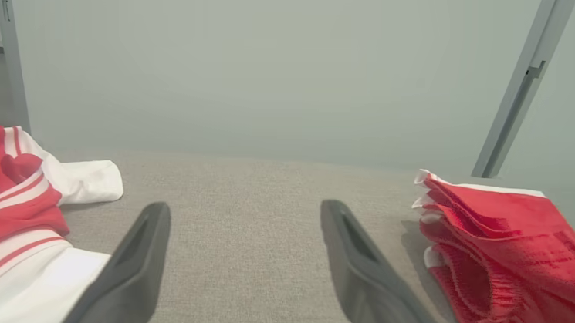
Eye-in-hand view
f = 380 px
closer to camera: the point at (404, 167) or the point at (56, 304)? the point at (56, 304)
How far off is the point at (4, 295) from whoever took this picture? 7.9 inches
What's the camera depth reading for the point at (212, 209)? 13.6 inches
Checking: how far is the point at (329, 17) from my camera right now? 27.7 inches
What's the z-distance of the point at (268, 318) from the camera? 9.4 inches
If you measured straight from the point at (47, 2) to the point at (4, 295) with a ruler, what would you get? 24.0 inches
The point at (47, 2) is less than 20 inches from camera, true? True or false? false
